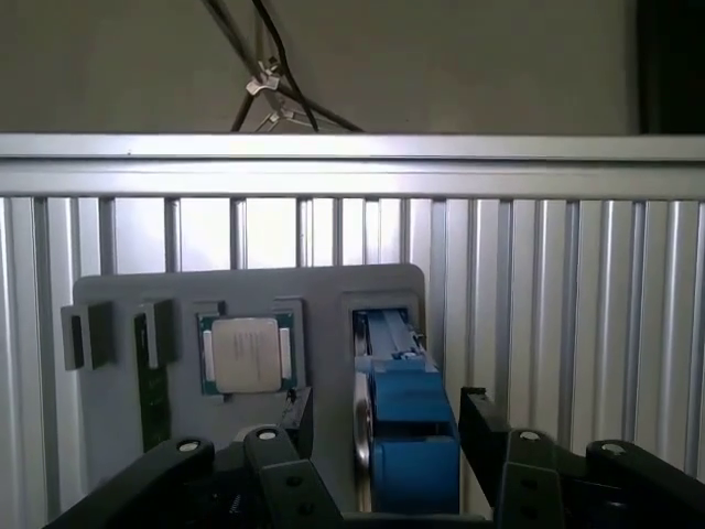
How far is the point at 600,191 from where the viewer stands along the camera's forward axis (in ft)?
0.85

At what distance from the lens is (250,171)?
0.26 meters

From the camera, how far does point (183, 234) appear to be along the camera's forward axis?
0.26 meters

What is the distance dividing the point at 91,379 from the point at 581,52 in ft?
3.97

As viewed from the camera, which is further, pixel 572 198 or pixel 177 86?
pixel 177 86

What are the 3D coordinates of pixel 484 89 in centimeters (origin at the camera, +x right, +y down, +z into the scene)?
(31.9, -43.5, 104.5)

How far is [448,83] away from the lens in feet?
3.43

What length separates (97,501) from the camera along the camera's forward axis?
7.9cm

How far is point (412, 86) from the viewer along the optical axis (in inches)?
41.16

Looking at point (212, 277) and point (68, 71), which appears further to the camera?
point (68, 71)

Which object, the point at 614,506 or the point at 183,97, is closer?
the point at 614,506

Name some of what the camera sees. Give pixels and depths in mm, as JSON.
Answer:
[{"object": "square silver processor chip", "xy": [243, 355], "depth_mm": 238}, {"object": "green memory stick", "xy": [154, 387], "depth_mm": 238}, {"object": "disk", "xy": [401, 424], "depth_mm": 111}]

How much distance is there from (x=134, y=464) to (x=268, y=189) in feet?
0.61

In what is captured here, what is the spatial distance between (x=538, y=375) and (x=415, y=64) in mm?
961

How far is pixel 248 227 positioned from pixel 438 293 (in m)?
0.12

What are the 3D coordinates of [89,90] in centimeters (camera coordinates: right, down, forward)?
(-65.2, -44.7, 107.4)

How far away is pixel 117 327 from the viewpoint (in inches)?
9.74

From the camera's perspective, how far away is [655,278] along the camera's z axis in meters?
0.26
